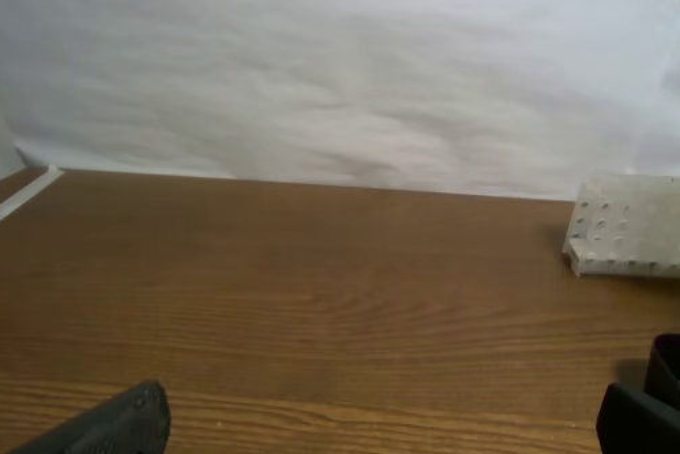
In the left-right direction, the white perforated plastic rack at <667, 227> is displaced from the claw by 26 centimetres to the right.
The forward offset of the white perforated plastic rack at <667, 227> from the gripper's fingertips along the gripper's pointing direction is 35 centimetres.
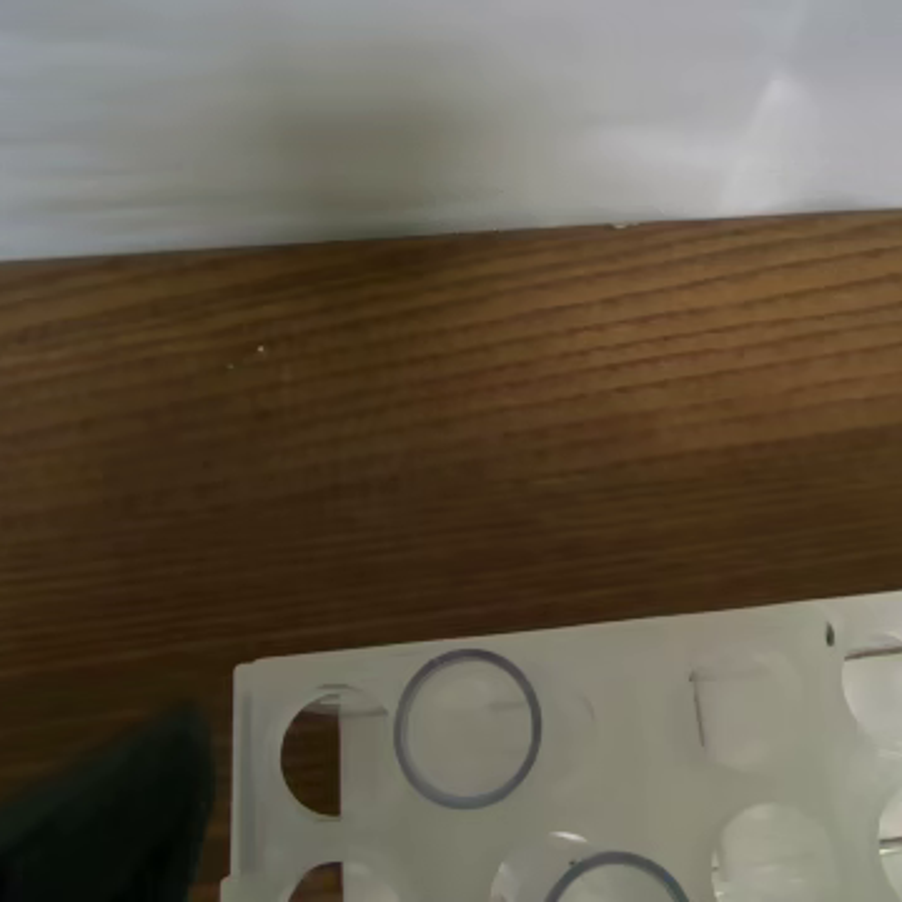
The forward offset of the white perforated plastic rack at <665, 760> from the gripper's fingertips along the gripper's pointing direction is 2 centimetres.
